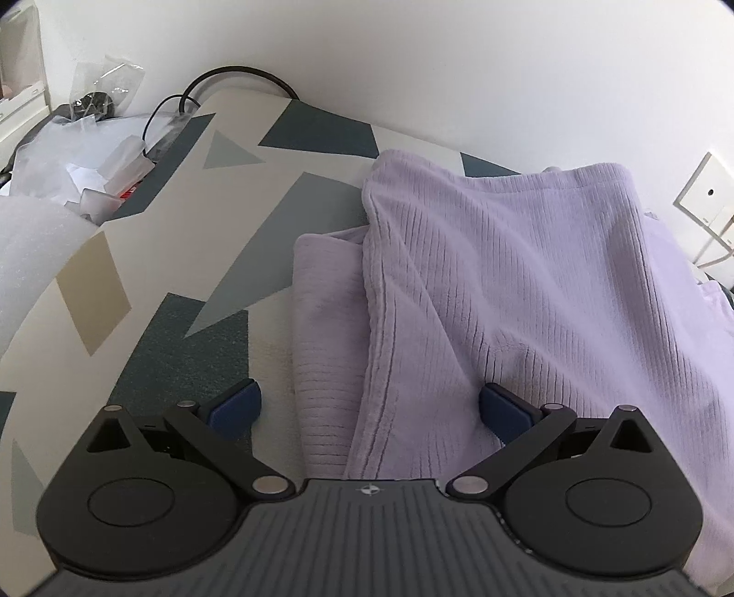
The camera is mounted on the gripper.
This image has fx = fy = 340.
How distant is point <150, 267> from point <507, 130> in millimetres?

348 mm

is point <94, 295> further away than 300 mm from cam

no

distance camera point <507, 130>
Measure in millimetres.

307 mm

